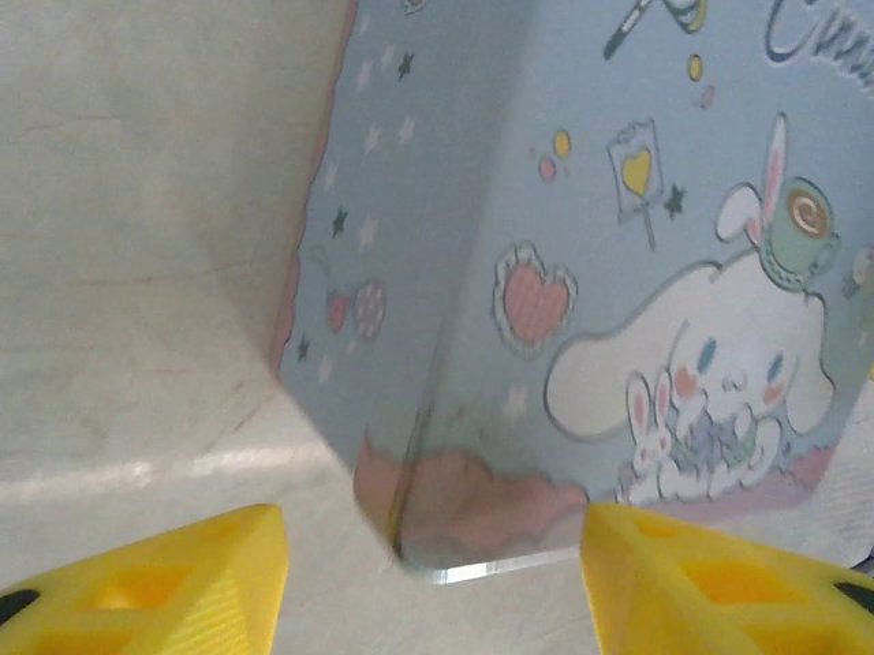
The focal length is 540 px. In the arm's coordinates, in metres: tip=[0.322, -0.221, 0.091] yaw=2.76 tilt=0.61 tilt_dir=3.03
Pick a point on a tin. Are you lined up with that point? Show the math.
Tin: at (615, 205)
Where the gripper would land if it went straight down: (433, 532)
Offset right in the image ≈ 0.035 m
Offset up in the image ≈ 0.054 m
Image right, in the arm's axes = (cos(yaw), sin(yaw)) = (cos(2.76), sin(2.76)) = (-0.928, 0.372)
Image up, in the arm's axes = (-sin(yaw), cos(yaw)) = (-0.372, -0.928)
Move = offset right × image right + offset up × image up = 0.035 × (-0.928, 0.372) + 0.054 × (-0.372, -0.928) = (-0.053, -0.037) m
New position = tip + move = (0.322, -0.221) + (-0.053, -0.037) = (0.269, -0.258) m
Distance to move = √((-0.053)² + (-0.037)²) = 0.065 m
Lined up (within 0.02 m)? 0.065 ≥ 0.02, so no
